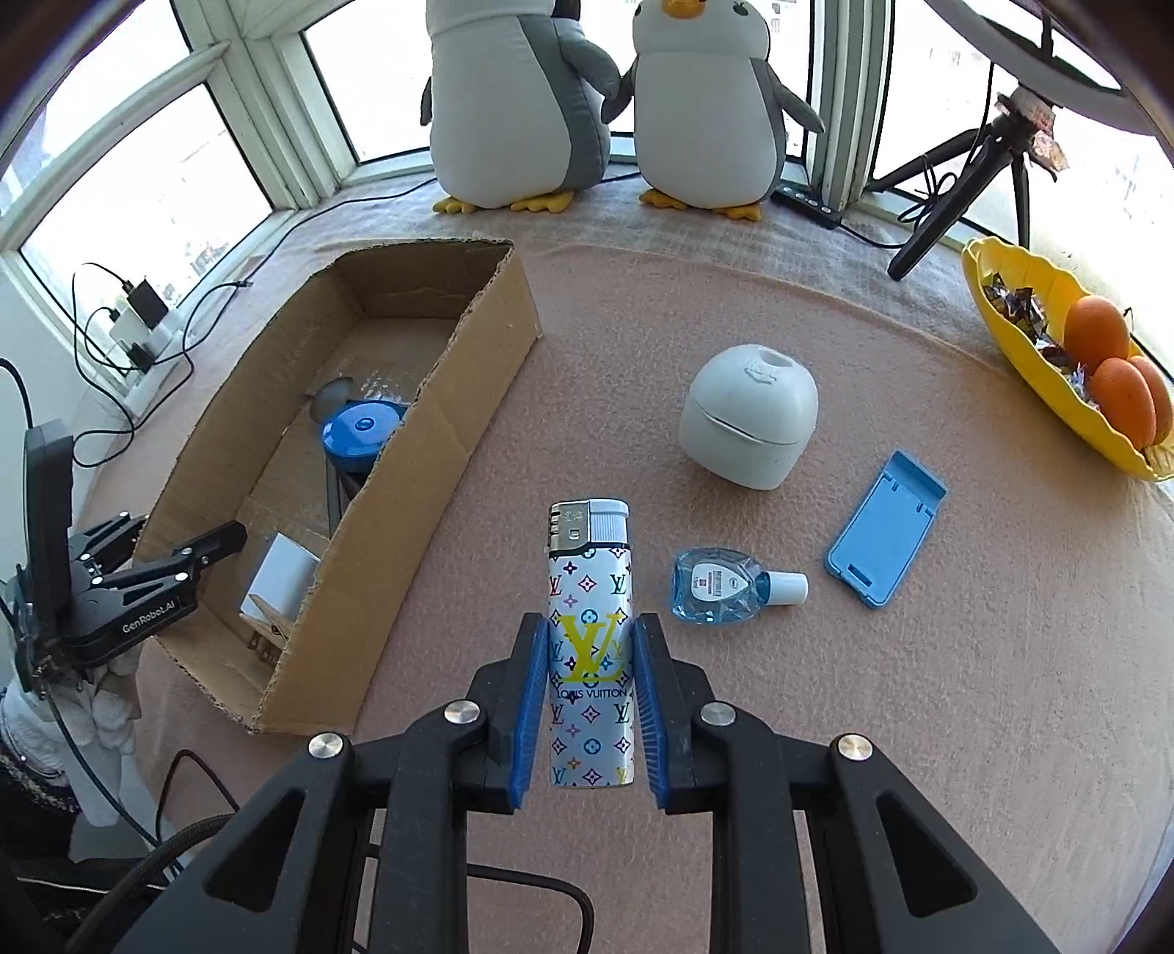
Of the cardboard box and the white round case, the camera is farther from the cardboard box.
In camera coordinates, the white patterned lighter has a depth of 12 cm.
Straight-line distance, the blue phone stand at (885, 536) to the cardboard box at (456, 412): 21 cm.
The physical width of the small blue bottle comes out to 3 cm.
